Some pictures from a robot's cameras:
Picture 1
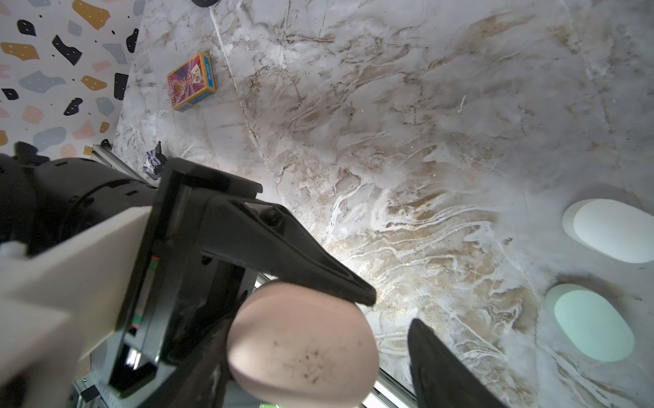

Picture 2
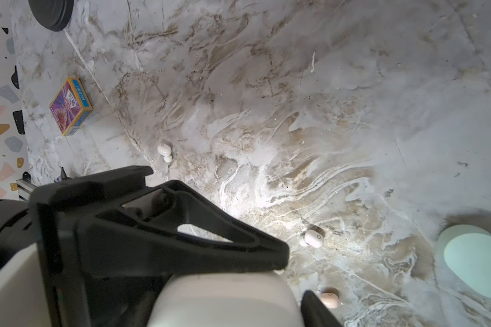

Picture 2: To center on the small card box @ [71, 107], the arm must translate left.
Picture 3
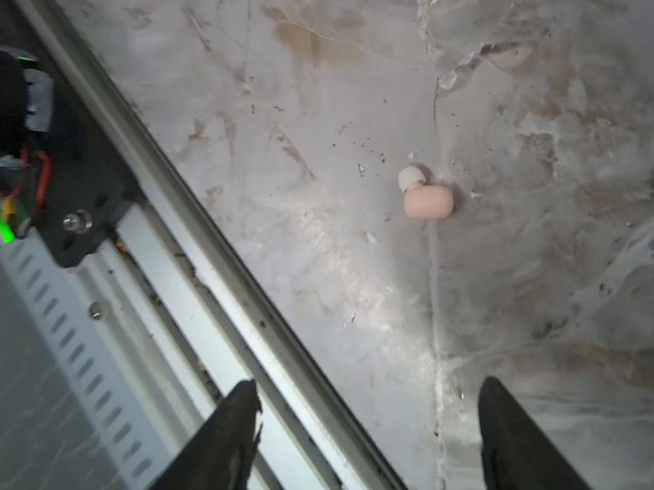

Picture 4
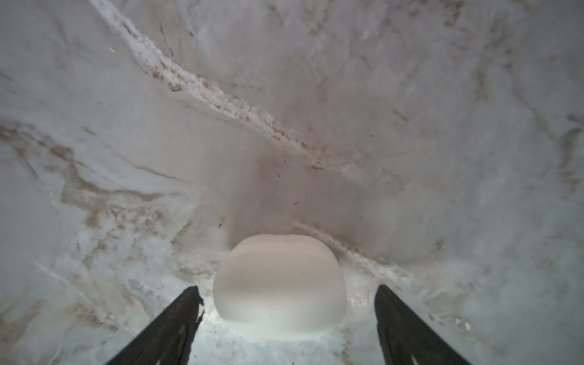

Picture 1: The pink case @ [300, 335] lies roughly 1 cm from the fingertips.
